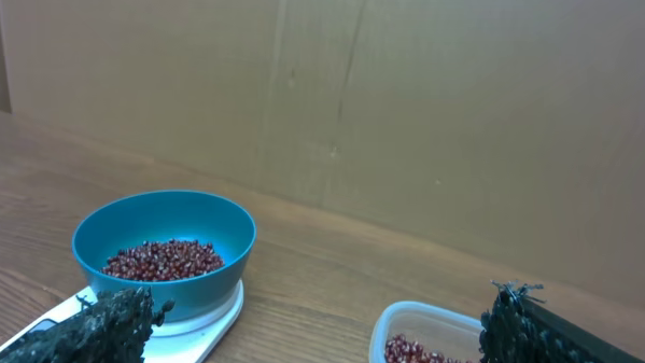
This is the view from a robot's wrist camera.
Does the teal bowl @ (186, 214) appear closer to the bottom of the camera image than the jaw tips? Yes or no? no
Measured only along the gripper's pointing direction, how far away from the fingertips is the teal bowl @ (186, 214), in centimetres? 29.9
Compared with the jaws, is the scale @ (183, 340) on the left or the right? left
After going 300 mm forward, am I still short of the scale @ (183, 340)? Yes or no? no
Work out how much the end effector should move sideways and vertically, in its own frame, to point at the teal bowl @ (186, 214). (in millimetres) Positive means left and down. (+170, +147)
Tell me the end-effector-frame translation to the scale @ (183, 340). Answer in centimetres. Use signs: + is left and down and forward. (+13.2, +20.2, +16.0)
